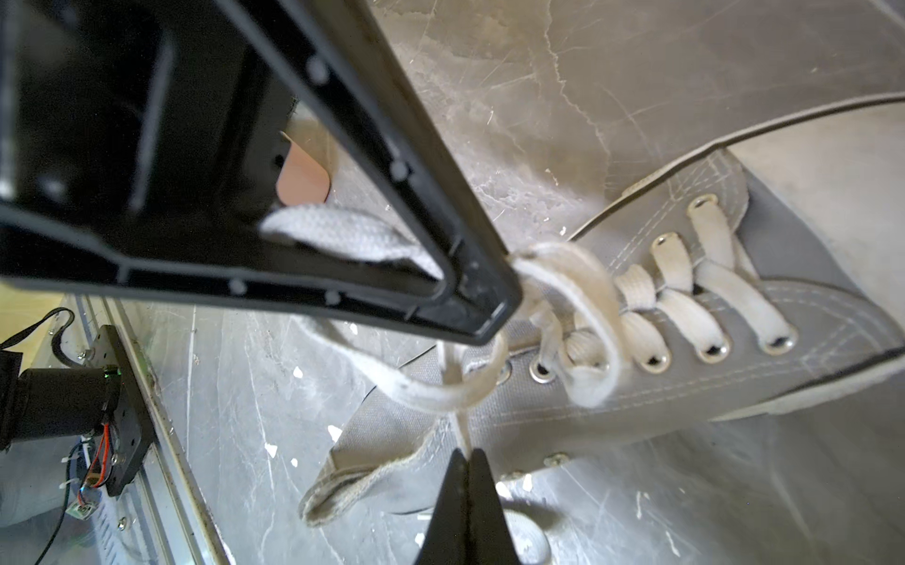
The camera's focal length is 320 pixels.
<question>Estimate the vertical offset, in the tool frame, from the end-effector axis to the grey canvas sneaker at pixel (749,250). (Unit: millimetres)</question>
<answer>up 52 mm</answer>
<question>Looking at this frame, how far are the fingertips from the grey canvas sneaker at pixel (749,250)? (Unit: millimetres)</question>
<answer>108 mm</answer>
